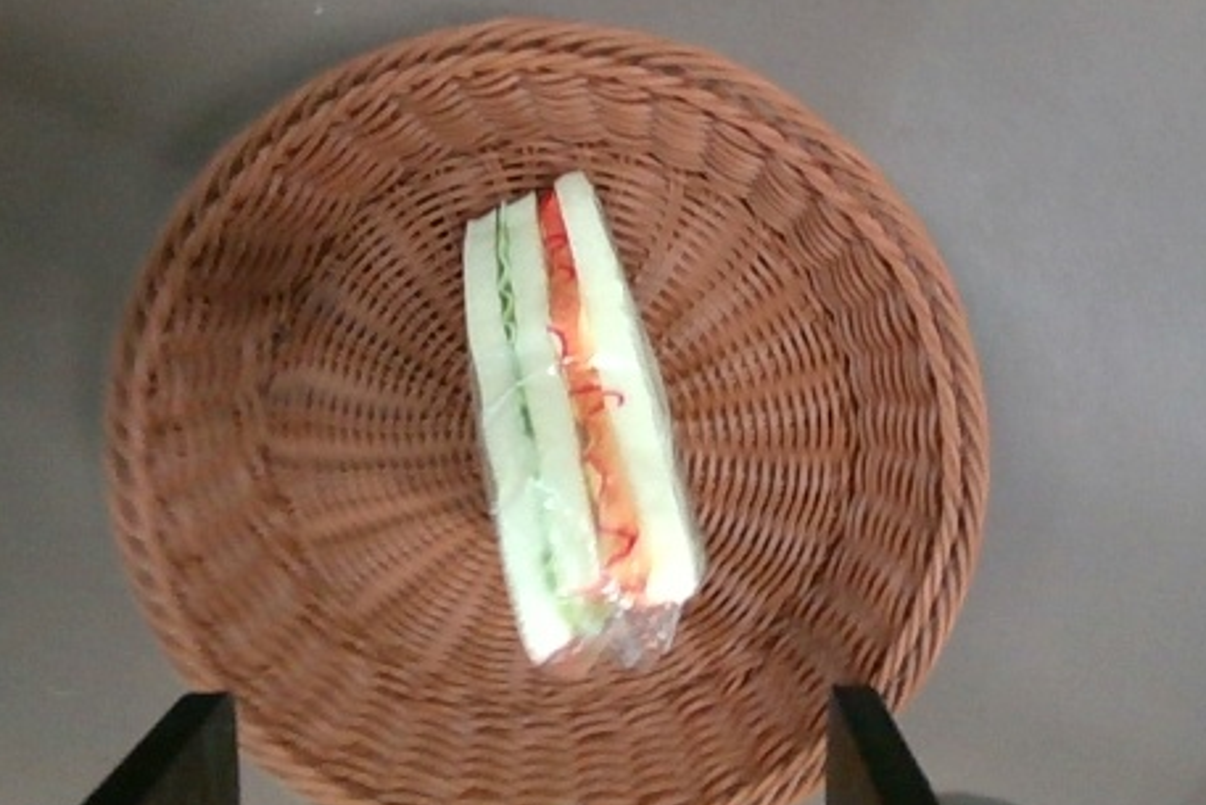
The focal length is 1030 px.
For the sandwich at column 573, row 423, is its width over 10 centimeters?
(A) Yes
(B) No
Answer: (B)
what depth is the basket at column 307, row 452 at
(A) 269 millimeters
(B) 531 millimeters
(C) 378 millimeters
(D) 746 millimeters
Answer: (C)
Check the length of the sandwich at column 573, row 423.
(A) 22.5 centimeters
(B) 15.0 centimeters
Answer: (B)
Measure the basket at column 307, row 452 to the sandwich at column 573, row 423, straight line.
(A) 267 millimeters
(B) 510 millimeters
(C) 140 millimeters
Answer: (C)
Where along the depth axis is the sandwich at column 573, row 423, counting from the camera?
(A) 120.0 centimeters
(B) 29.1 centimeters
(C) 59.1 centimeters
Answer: (B)
